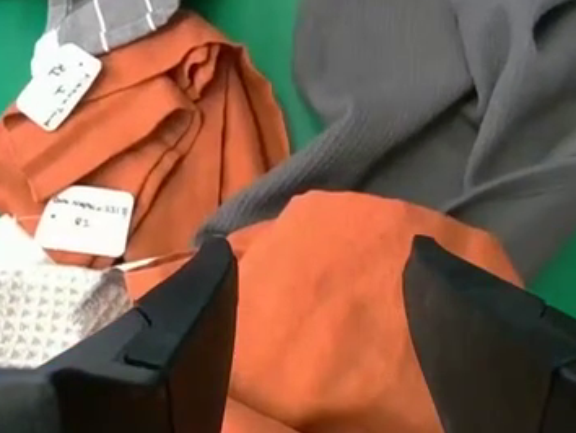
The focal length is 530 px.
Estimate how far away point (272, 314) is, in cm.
19.2
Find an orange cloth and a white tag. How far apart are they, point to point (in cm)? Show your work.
Orange cloth: pixel (173, 134), depth: about 29.6 cm
White tag: pixel (87, 218), depth: about 28.5 cm
Offset across the image: about 6.5 cm
Depth offset = 29.6 - 28.5 = 1.1 cm
Straight-line distance = sqrt(offset across the image^2 + depth offset^2) = sqrt(6.5^2 + 1.1^2) = 6.6 cm
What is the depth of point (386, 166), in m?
0.28
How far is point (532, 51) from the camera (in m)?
0.24
